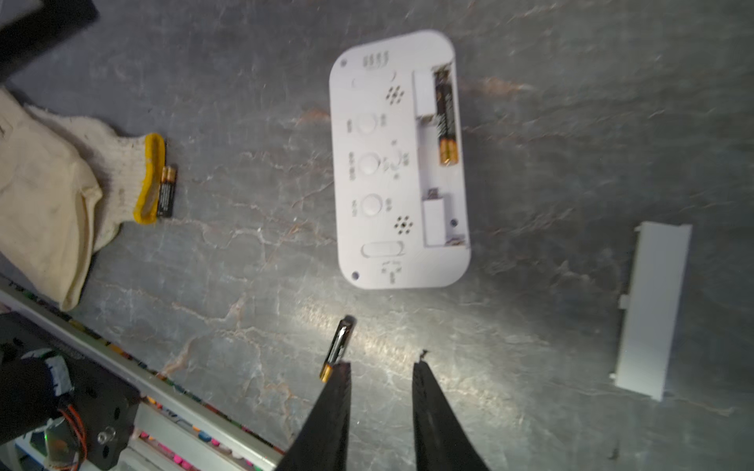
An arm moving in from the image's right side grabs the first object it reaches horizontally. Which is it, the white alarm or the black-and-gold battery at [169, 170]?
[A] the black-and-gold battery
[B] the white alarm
B
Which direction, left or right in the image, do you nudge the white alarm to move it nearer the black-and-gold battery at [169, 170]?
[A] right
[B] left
B
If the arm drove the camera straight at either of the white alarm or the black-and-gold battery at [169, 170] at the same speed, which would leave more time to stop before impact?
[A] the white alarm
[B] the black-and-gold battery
B
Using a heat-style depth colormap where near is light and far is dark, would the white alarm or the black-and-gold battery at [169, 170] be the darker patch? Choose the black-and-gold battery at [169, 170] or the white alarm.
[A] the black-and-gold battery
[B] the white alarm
A
